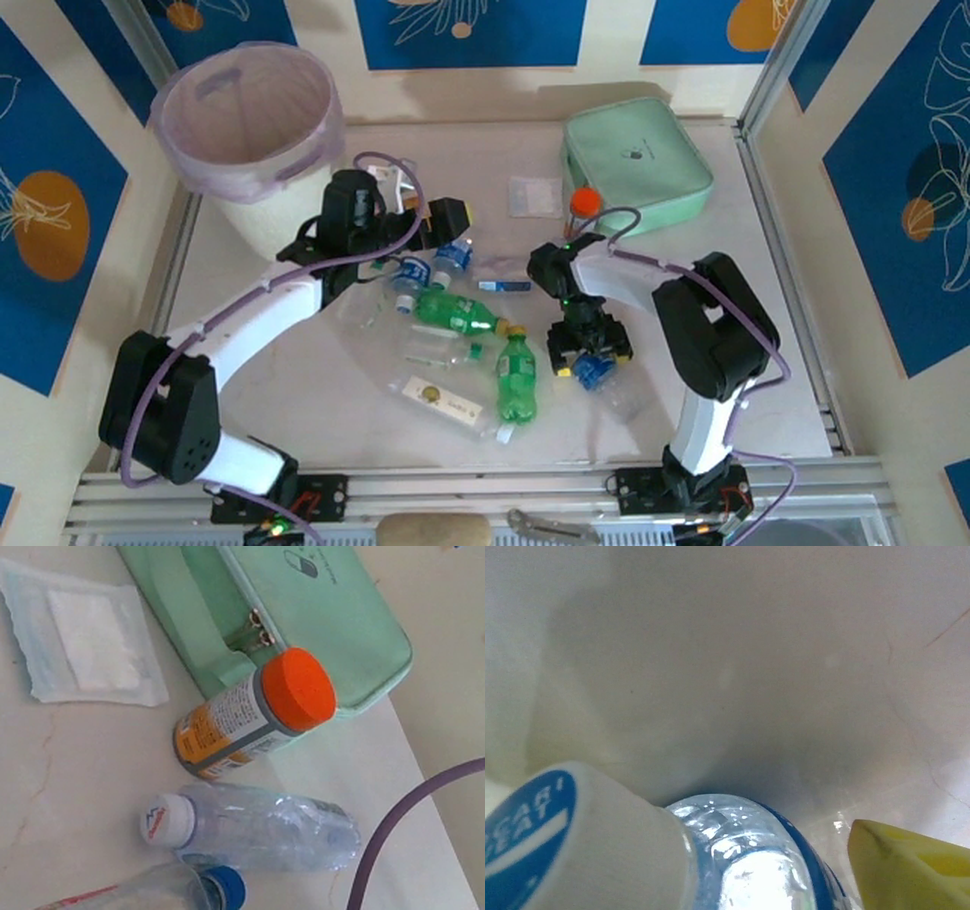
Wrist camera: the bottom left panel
Operator: What's the distance from my viewpoint to the small white-capped bottle located at (265, 831)?
Robot: 13.7 inches.
Operator: What's the distance from my viewpoint to the point at (201, 645)?
Robot: 15.8 inches.
Operator: What's the distance from my viewpoint to the point at (49, 595)?
Robot: 14.3 inches.
Operator: What's the distance from my viewpoint to the orange-capped jar located at (244, 722)?
Robot: 13.8 inches.
Operator: What's the distance from my viewpoint to the point at (170, 741)?
Robot: 15.5 inches.
